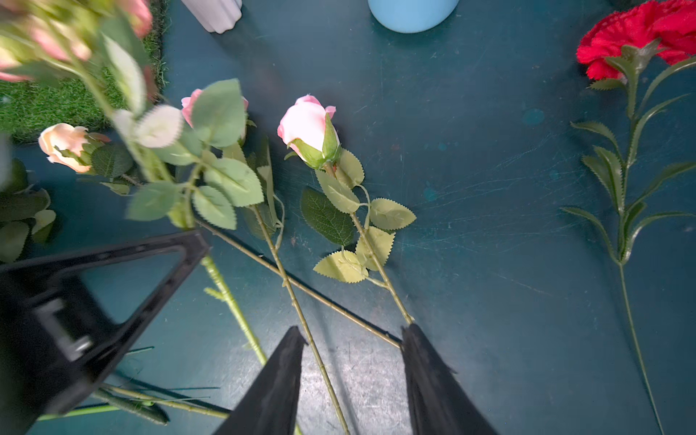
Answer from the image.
To shift a digital zoom from framing the pink rose bud @ (61, 138) to framing the red carnation @ (600, 47), which horizontal direction must the view pan in the image, left or right?
[a] left [b] right

[b] right

Which piece, left or right, would the pink rose bud @ (61, 138) land in if the picture were sliced top to bottom at a point between the pink rose bud @ (61, 138) and the thin stem @ (230, 240)?
[a] left [b] right

[a] left

Treated as a south-up map, would the thin stem @ (230, 240) lie to the south of the pink rose bud @ (61, 138)?
[a] no [b] yes

[a] no

For the thin stem @ (230, 240) to be deleted by the crop, which half of the frame should be trimmed off, left or right?
[a] left [b] right

[a] left

In pixel coordinates with the origin at the top-left and y increasing downward, which has the smaller y value: the red carnation @ (600, 47) or the thin stem @ (230, 240)?
[a] the red carnation [b] the thin stem

[a] the red carnation

